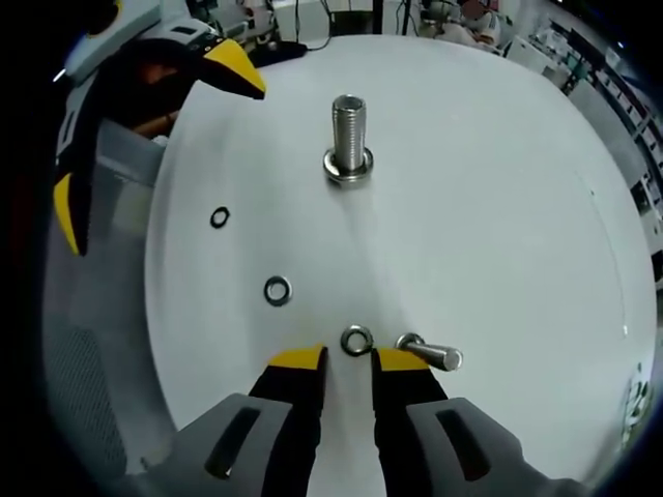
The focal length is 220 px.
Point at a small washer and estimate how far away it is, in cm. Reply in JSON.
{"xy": [353, 330], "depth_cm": 12.6}
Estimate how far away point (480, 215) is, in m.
0.15
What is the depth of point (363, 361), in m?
0.12
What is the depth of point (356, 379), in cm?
11.7
